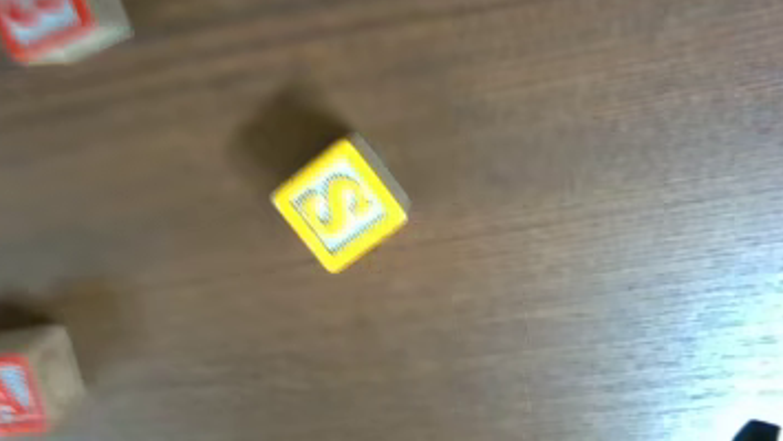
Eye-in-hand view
> What width must the gripper clear to close on the block @ (342, 203) (mm)? Return JSON.
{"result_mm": 33}
> Tell me the distance between the camera and the block @ (342, 203). (in mm) Return JSON.
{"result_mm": 220}
